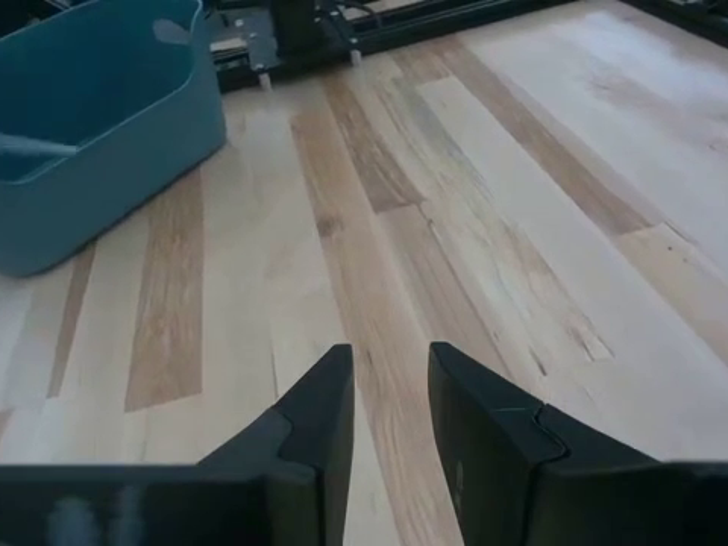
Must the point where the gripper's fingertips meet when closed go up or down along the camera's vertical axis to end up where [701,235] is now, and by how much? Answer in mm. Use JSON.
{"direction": "up", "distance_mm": 42}

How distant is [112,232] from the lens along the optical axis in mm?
403

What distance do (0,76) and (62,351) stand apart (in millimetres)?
293

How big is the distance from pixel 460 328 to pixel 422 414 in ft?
0.194

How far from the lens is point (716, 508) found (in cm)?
3.7

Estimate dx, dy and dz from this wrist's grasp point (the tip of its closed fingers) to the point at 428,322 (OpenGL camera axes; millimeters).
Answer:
(31, -10, -182)

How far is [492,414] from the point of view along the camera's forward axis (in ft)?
0.236

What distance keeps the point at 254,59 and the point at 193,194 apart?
0.223m

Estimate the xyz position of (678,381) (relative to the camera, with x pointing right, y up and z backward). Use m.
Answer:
(0.154, -0.053, -0.245)

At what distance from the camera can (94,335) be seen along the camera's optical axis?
32.2cm

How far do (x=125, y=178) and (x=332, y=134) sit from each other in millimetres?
187

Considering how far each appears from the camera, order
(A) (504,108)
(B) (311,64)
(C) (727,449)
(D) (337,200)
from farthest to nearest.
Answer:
(B) (311,64), (A) (504,108), (D) (337,200), (C) (727,449)

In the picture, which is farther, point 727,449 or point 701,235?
point 701,235

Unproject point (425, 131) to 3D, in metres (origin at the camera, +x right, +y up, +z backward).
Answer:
(0.054, 0.126, -0.442)

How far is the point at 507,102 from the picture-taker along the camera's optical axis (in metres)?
0.457

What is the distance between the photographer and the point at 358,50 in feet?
1.842

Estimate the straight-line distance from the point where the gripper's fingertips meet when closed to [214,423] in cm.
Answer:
18.8

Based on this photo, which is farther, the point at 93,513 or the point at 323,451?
the point at 323,451

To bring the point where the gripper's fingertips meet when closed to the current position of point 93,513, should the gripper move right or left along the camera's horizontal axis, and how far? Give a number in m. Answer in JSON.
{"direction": "left", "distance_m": 0.026}

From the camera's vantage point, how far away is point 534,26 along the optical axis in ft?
1.866

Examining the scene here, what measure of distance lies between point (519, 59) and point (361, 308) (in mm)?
357

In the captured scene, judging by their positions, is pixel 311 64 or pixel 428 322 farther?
pixel 311 64

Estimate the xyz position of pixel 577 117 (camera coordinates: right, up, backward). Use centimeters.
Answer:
(17.9, 13.1, -42.1)

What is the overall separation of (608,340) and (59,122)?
1.730 ft

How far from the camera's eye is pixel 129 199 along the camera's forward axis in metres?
0.404

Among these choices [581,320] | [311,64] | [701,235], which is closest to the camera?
[581,320]

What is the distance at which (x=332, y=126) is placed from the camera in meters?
0.475
